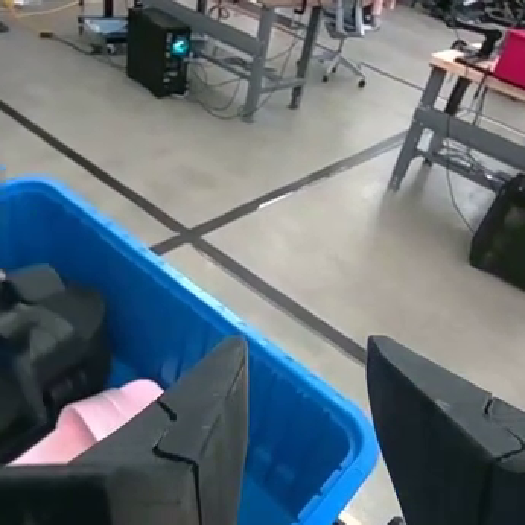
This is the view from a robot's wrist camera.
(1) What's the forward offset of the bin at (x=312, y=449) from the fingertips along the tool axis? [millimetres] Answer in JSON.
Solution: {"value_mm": 322}
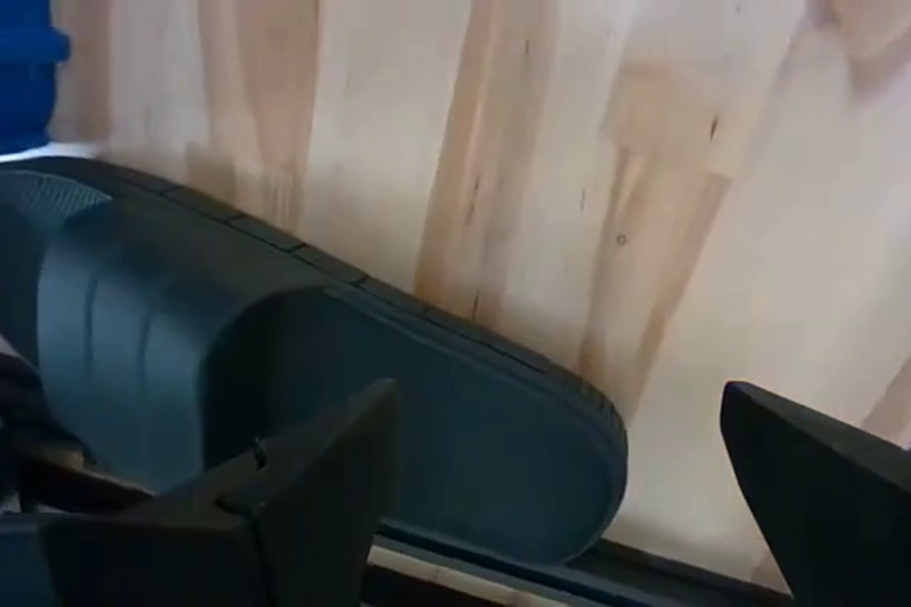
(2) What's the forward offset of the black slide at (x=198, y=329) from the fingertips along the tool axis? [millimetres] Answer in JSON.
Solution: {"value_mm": 44}
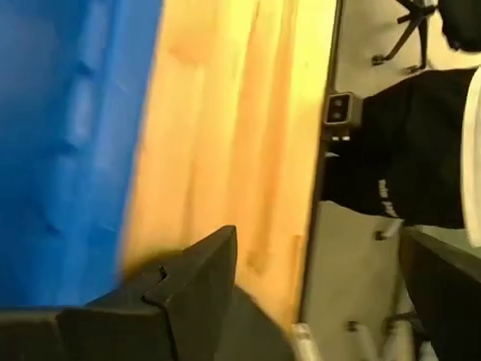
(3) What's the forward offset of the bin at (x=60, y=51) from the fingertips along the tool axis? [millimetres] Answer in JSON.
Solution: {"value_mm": 193}
